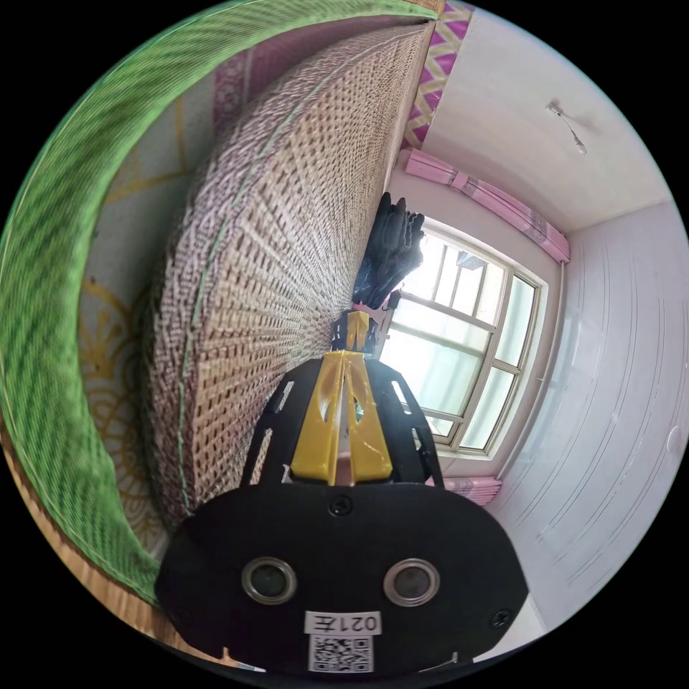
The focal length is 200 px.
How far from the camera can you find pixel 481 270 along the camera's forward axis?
2.112 metres

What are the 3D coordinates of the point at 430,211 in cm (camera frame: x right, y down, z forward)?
(90.7, -151.4, 176.5)

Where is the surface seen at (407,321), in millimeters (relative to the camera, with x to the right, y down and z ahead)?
(676, -339, 2196)

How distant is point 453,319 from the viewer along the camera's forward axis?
7.207 ft

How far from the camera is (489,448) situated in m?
2.505

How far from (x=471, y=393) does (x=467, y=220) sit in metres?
2.141

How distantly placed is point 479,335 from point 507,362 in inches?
27.98

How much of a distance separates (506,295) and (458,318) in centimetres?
81.9

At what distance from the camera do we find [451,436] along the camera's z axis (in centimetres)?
250.1

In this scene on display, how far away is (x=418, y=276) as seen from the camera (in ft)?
6.909

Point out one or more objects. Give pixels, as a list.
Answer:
- window (459, 344)
- woven mat (287, 237)
- green striped cloth (43, 287)

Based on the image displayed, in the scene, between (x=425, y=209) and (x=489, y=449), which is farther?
(x=489, y=449)

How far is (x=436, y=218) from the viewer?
178.0 centimetres

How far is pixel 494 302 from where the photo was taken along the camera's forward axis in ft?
7.159

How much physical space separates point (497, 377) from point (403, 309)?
1.727m

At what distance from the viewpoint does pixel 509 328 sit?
7.394 feet

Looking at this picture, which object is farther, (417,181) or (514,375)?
(514,375)
